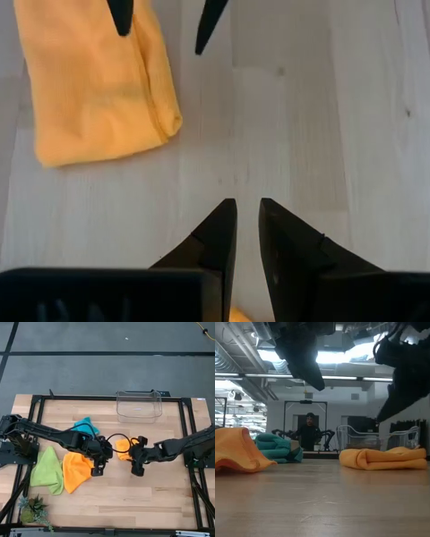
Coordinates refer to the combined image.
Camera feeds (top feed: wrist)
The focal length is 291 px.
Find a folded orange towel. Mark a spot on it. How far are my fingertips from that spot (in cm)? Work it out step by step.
Where the fingertips would meet: at (247, 214), depth ~ 11.0 cm
Folded orange towel: at (97, 90), depth ~ 23.2 cm
Forward = object depth - fingertip depth = 23.2 - 11.0 = 12.2 cm
Right of the fingertips ~ -10.9 cm
Down from the fingertips ~ -7.9 cm
Distance = sqrt(forward**2 + right**2 + down**2) = sqrt(12.2**2 + (-10.9)**2 + (-7.9)**2) = 18.2 cm
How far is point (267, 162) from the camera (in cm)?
24.6
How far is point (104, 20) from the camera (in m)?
0.241
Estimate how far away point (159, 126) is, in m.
0.237
